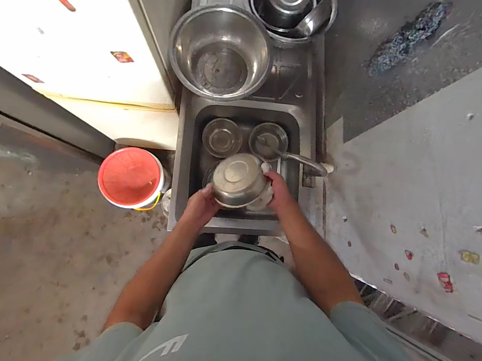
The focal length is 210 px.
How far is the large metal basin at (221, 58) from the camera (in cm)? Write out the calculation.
Edge pixels: (168, 52), (273, 52)
Real span ≈ 36.4 cm
Span in the image = 273 - 168 = 105 px
Distance = focal length * real span / span in the image = 210 * 36.4 / 105 = 72.8 cm
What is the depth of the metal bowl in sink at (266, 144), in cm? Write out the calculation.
Edge pixels: (248, 141), (288, 141)
Real span ≈ 17.9 cm
Span in the image = 288 - 248 = 40 px
Distance = focal length * real span / span in the image = 210 * 17.9 / 40 = 94.0 cm
